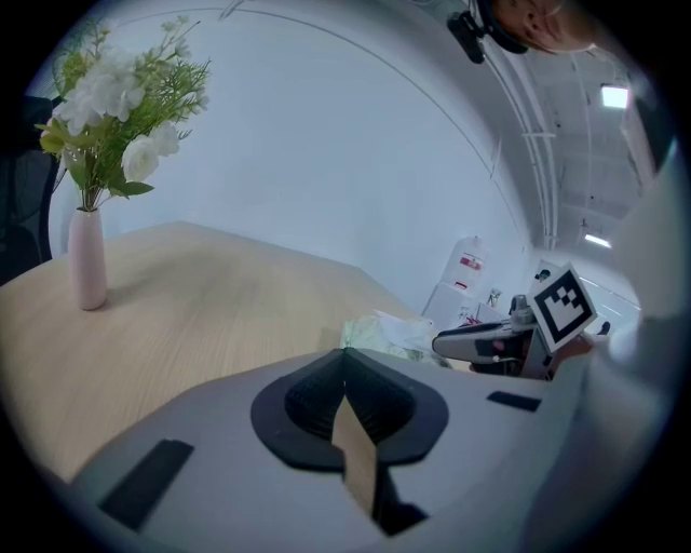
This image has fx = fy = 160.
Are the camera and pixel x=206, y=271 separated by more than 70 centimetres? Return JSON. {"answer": false}
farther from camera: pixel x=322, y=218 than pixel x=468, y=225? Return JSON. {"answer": false}
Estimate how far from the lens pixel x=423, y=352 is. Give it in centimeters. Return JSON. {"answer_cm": 19.1}
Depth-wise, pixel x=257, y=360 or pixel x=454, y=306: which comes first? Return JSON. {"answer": "pixel x=257, y=360"}
